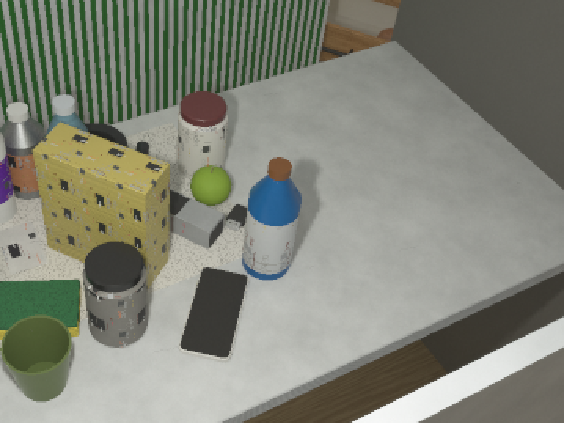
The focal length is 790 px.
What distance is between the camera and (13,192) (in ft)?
3.676

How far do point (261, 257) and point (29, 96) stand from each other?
665 mm

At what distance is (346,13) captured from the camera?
2.065 meters

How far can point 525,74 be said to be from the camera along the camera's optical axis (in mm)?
1297

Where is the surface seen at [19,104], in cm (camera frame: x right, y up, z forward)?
(-37.1, 15.1, 108.6)

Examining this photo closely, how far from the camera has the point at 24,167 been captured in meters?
1.117

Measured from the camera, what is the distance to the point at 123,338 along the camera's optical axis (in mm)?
992

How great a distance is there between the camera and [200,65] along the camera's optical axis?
1.657 meters

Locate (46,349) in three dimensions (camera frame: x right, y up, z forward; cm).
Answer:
(-29.4, -17.3, 96.5)

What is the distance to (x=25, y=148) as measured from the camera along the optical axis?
1093 mm

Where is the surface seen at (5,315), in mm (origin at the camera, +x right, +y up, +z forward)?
(-355, -134, 989)

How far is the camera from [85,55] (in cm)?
147.9

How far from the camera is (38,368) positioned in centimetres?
97.0
